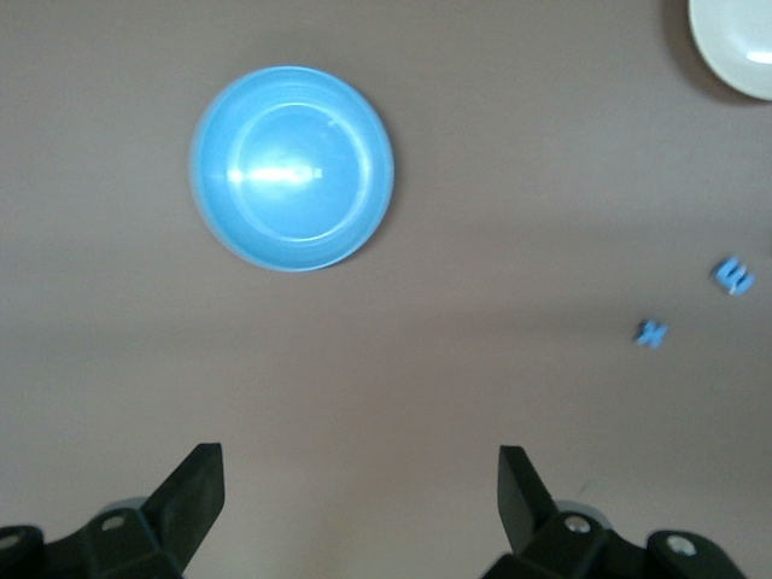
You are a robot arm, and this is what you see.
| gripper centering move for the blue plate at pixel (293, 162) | Left 8.9 centimetres, then up 17.0 centimetres |
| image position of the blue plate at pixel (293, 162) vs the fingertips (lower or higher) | Higher |
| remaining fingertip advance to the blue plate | 33.4 centimetres |
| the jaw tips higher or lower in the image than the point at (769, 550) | Higher |
